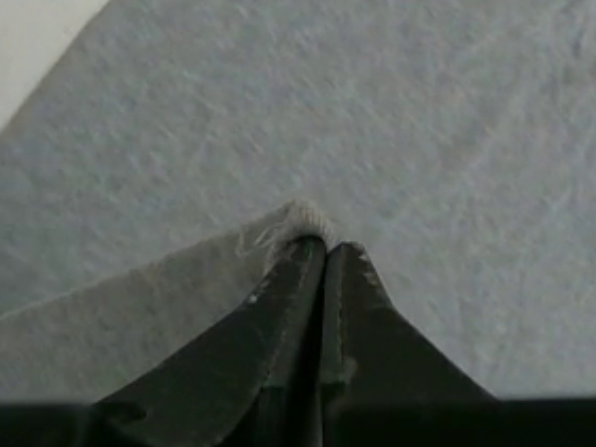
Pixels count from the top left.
Distance between the point at 510,79 and the point at 546,310 please
I need it in centimeters.
Answer:
about 13.3 cm
Distance between the point at 348,54 and the point at 512,356 please
I need it in centimeters.
Answer:
about 18.3 cm
Distance between the point at 242,337 and the point at 208,363 please
I need it in centimeters.
Answer:
about 0.8 cm
